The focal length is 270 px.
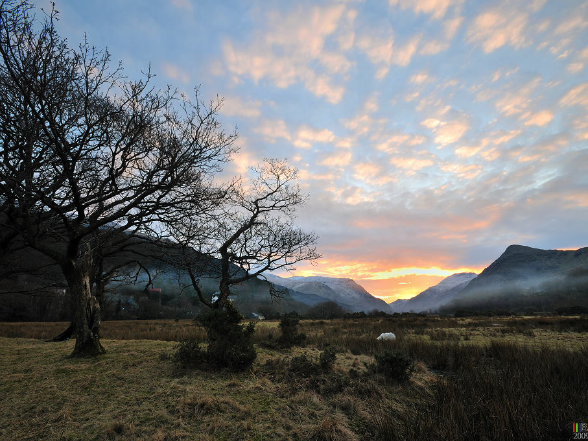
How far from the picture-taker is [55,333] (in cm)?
1737

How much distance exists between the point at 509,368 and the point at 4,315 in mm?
60547

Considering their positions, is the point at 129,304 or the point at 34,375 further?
the point at 129,304

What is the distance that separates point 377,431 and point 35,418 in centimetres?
494

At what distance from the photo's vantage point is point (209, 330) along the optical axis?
7.82 meters

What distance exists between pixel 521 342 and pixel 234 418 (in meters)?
13.0

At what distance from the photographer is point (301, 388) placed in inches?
216

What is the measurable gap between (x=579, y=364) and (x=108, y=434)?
29.8ft

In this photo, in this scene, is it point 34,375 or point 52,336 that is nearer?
point 34,375

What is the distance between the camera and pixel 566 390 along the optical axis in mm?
4387

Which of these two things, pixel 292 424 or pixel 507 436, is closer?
pixel 507 436

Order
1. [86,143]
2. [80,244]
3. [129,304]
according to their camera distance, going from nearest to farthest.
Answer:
[86,143] → [80,244] → [129,304]

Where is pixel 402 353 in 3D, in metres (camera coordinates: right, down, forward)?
(2.57, 3.16, 6.48)

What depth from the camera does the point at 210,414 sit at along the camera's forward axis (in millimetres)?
4220

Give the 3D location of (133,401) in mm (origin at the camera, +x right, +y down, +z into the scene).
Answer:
(-2725, 3070, 4609)

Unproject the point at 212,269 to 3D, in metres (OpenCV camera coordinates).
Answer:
(-3.80, 2.30, 12.72)

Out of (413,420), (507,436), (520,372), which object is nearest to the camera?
(507,436)

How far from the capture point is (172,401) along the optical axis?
15.1ft

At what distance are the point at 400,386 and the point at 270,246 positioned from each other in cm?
900

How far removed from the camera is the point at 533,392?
4.54 meters

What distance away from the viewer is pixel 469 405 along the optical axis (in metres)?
4.03

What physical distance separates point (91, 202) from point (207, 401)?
6.72m

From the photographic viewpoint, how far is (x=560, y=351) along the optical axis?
768cm
